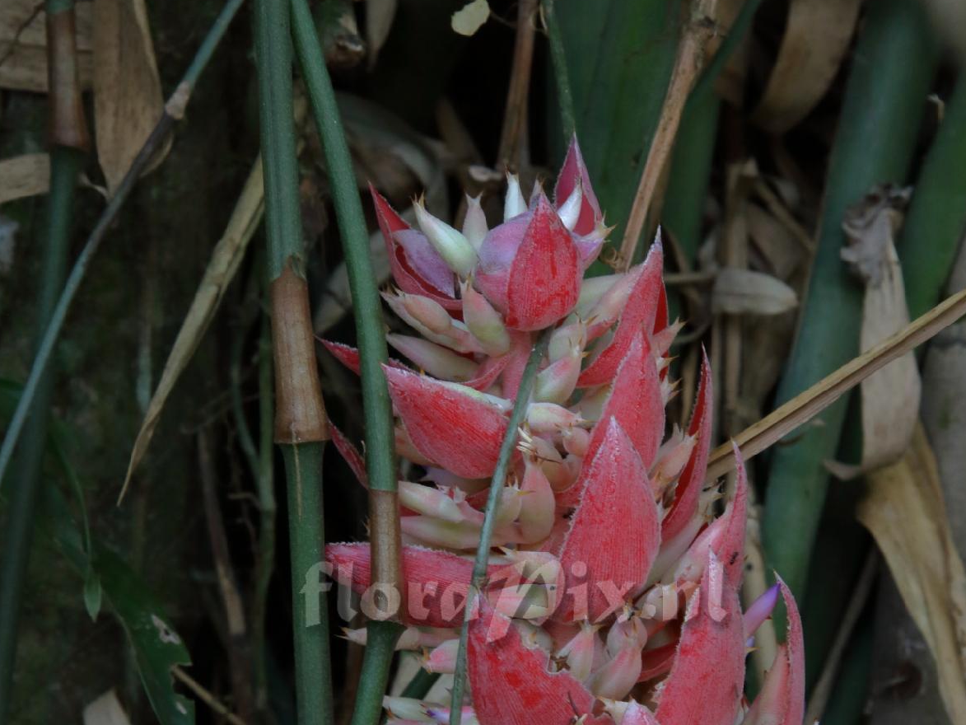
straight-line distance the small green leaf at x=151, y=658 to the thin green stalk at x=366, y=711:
0.142 metres
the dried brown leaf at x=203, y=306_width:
0.008 metres
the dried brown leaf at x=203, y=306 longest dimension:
0.116 metres
